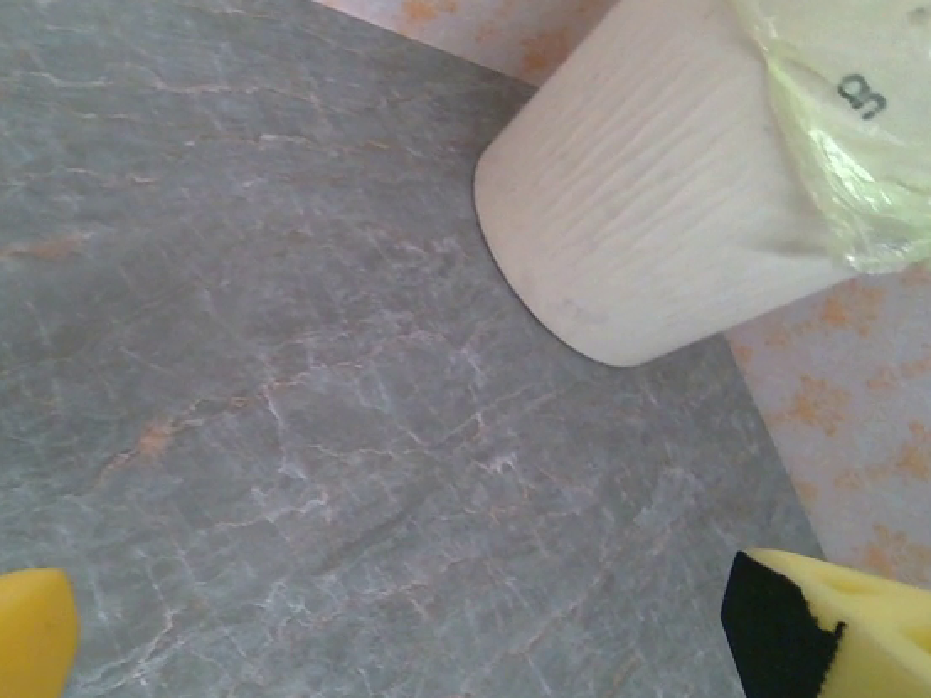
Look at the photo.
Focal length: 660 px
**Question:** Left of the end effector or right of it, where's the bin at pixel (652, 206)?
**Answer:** I'm going with right.

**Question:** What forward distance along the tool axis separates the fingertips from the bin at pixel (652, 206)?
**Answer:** 315 mm from the fingertips.

